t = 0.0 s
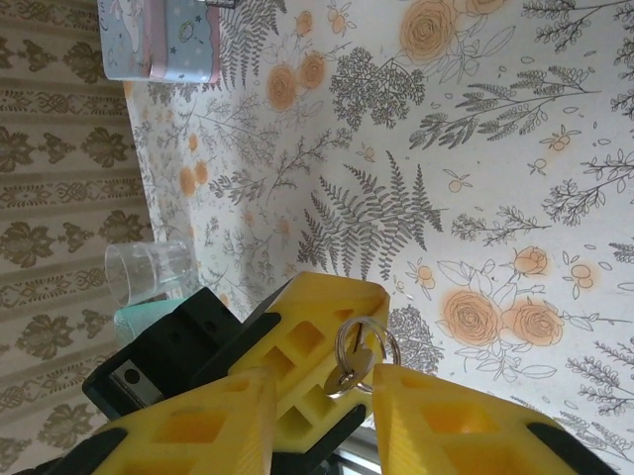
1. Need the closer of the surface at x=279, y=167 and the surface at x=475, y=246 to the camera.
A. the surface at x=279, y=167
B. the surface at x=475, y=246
B
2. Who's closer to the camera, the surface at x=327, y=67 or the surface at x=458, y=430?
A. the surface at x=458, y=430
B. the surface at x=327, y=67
A
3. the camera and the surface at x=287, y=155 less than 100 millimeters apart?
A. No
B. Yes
A
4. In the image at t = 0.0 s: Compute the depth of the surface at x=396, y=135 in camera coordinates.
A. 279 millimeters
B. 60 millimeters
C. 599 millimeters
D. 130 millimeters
A
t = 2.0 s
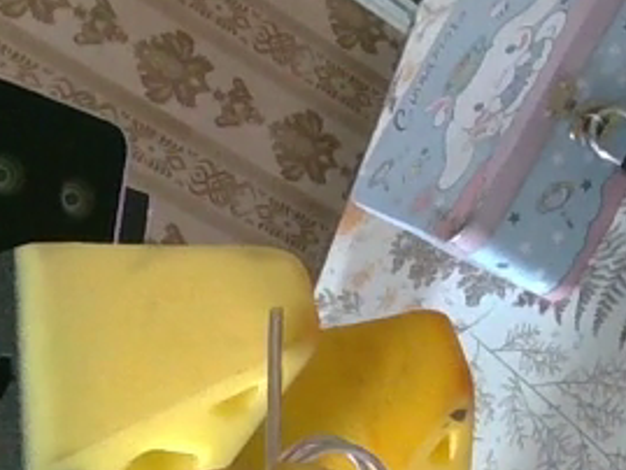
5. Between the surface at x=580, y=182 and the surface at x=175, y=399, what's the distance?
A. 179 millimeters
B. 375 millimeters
B
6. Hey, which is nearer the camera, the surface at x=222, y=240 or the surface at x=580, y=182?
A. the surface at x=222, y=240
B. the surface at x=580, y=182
B
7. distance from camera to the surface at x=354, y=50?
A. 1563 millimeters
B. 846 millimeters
B
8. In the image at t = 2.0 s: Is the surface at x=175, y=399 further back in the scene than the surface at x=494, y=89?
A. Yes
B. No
B
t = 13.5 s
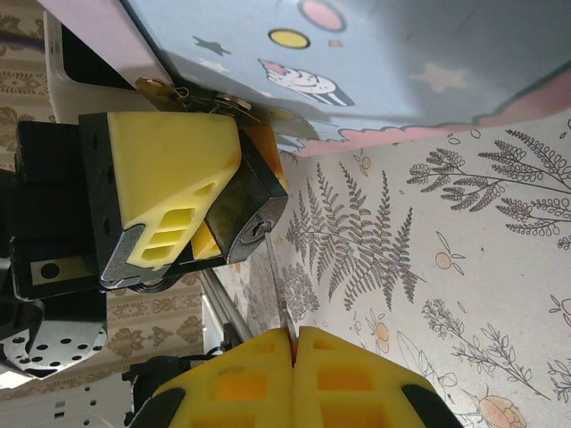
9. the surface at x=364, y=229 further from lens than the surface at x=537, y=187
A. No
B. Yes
B
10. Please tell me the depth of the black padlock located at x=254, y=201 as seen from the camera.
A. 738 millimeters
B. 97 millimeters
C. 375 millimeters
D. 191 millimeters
B
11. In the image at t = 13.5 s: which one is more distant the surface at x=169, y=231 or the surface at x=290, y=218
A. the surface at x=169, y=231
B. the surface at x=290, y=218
B
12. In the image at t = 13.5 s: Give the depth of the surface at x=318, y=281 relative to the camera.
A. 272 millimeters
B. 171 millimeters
A
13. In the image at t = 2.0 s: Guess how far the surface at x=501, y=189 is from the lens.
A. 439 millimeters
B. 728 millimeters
A
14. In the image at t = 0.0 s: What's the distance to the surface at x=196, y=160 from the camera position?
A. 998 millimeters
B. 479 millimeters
B
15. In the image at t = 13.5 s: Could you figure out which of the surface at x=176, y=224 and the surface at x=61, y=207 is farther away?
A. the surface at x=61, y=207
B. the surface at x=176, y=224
A
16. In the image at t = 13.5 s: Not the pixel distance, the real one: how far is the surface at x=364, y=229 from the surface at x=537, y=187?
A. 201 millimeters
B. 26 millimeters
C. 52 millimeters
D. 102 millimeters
D
